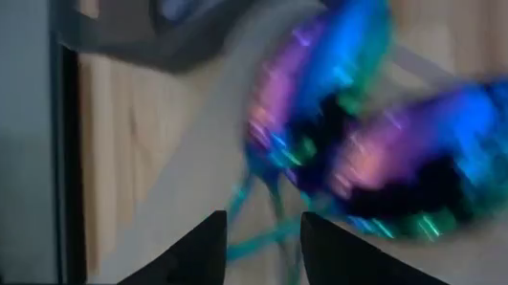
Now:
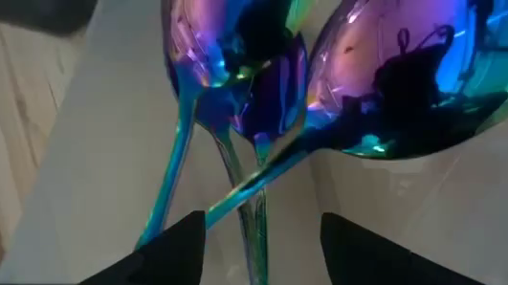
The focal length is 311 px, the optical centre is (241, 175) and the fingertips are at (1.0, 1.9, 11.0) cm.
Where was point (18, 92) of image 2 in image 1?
[133, 115]
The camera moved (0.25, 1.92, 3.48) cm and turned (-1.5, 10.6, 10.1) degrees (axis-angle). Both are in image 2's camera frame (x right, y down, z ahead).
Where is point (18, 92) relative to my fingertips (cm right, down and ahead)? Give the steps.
Same point in image 1: (133, 115)
Lens distortion: small
With the camera's turn undone = (133, 115) rotated by (1.5, -10.6, -10.1) degrees = (52, 128)
Shift in y = 128 - 92 = 36 px
Pixels from centre = 128 - 175 = -47 px
Depth = (focal length * move down - pixels from centre * move ahead) / shift = (311 * 1.92 - (-47) * 3.48) / 36 = (597.12 - (-163.56)) / 36 = 760.68 / 36 = 21.1 cm
Right of the camera: about -15.3 cm
Down from the camera: about -5.7 cm
Offset = (right, down, depth) - fingertips = (-15.3, -5.7, 21.1) - (1.0, 1.9, 11.0) = (-16.3, -7.6, 10.1) cm
Between the fingers? no
